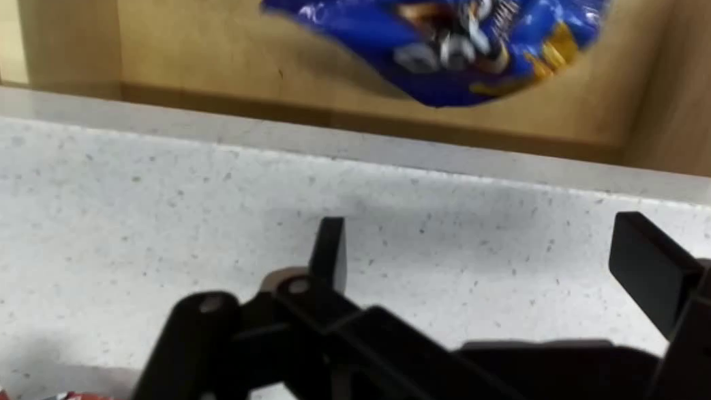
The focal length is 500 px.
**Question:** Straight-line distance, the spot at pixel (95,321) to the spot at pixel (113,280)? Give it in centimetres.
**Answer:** about 2.3 cm

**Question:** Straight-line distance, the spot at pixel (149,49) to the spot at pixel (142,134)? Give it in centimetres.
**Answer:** about 16.6 cm

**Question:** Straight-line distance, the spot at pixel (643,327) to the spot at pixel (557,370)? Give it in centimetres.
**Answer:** about 15.0 cm

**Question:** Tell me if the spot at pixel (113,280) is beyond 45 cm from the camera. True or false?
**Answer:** false

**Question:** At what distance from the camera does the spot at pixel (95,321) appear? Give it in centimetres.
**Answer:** about 22.3 cm

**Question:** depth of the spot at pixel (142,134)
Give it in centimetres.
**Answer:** about 18.6 cm

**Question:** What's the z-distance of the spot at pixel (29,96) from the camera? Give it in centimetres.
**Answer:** about 20.5 cm

